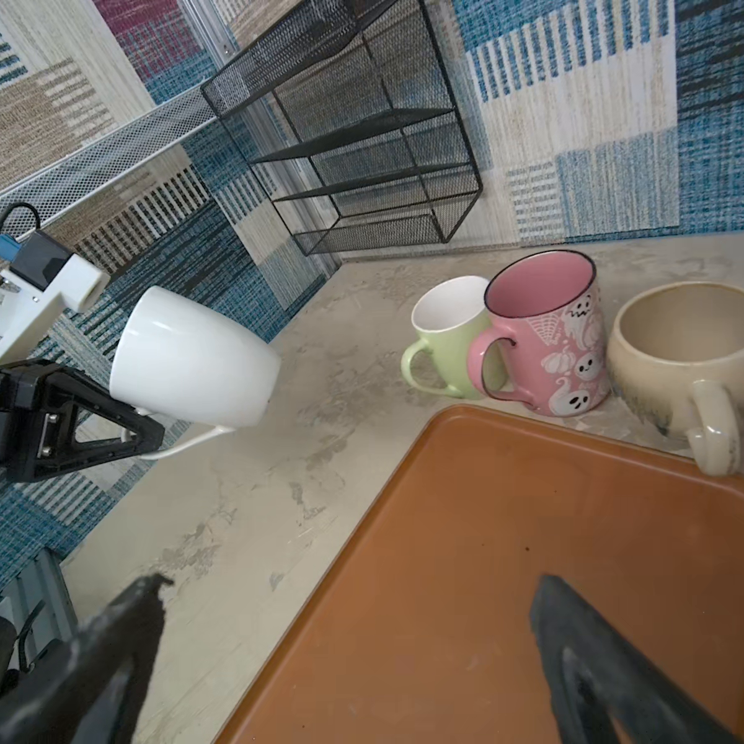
Relative to my fingers, the mug at (696, 347) is on my right.
Moving straight along its axis, the tool tip reaches the level of the orange tray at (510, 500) after 20cm.
Laterally, the orange tray lies away from the gripper tips by 14cm right.
The axial distance from the jaws to the mug at (696, 347) is 23cm.
